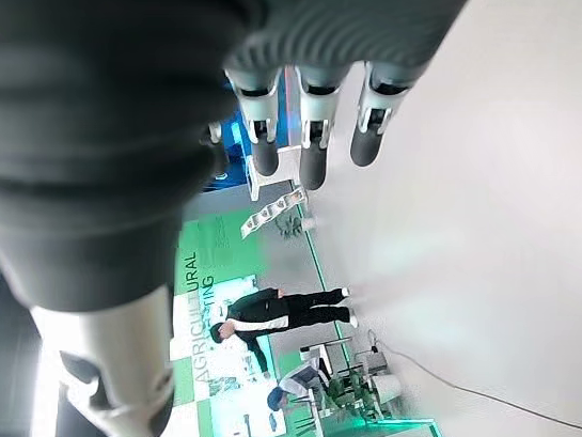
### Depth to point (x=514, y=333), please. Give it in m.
roughly 0.989 metres

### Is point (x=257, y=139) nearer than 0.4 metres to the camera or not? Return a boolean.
true

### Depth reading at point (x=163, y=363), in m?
roughly 0.073 metres

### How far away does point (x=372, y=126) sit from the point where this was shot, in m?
roughly 0.153 metres

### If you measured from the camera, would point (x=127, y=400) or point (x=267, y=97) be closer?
point (x=127, y=400)

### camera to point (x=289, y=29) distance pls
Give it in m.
roughly 0.074 metres

